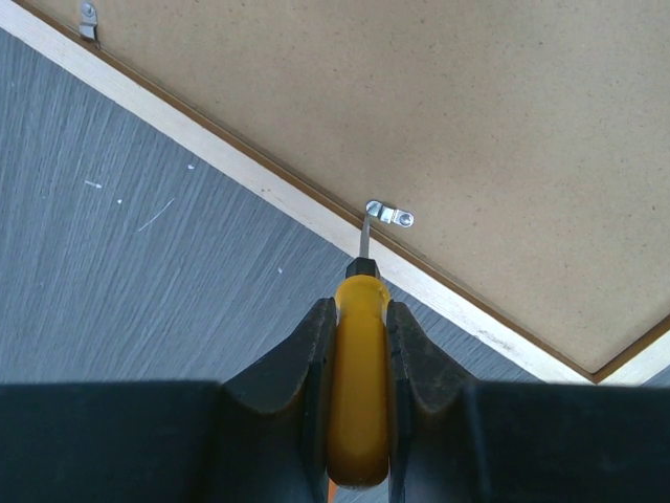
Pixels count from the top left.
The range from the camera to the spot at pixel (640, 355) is 0.200 m.
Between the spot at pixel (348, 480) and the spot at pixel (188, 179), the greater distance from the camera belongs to the spot at pixel (188, 179).
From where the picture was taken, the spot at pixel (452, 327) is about 0.244 m away.
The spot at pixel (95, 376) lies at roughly 0.354 m from the camera.
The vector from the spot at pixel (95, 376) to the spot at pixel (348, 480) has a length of 0.323 m.
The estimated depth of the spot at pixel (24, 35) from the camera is 0.220 m.
